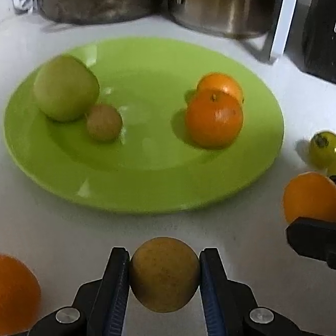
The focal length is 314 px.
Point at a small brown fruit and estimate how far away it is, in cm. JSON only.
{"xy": [104, 122], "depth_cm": 20.7}
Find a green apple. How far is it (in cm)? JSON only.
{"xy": [65, 88], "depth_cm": 20.8}
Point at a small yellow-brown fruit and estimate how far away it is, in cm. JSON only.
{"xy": [164, 273], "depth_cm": 10.6}
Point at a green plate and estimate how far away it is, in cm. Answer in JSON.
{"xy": [116, 182], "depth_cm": 18.8}
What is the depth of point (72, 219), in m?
0.183
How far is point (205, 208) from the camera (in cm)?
19.5
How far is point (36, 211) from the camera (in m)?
0.185
